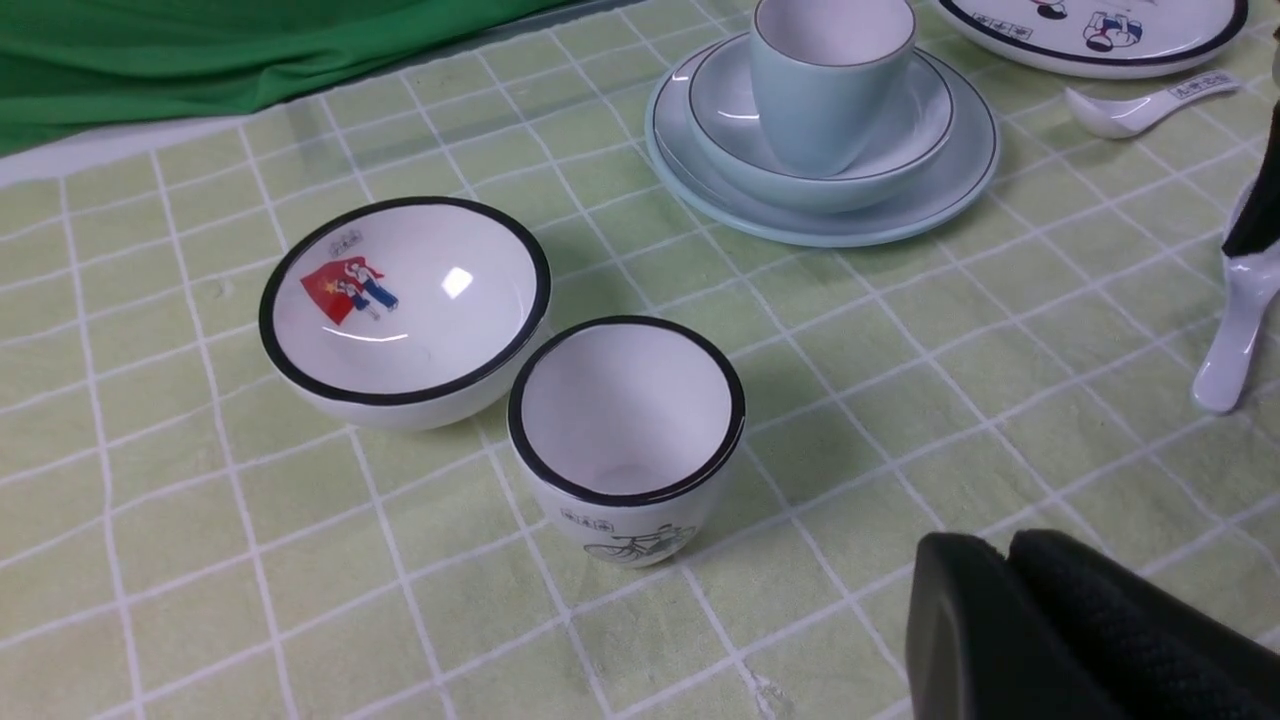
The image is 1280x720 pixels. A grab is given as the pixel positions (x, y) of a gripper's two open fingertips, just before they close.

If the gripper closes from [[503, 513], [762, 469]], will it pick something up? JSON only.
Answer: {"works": true}

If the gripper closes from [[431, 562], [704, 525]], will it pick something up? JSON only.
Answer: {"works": false, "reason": "finger_hits_object"}

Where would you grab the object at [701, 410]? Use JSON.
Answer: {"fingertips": [[498, 467], [756, 456]]}

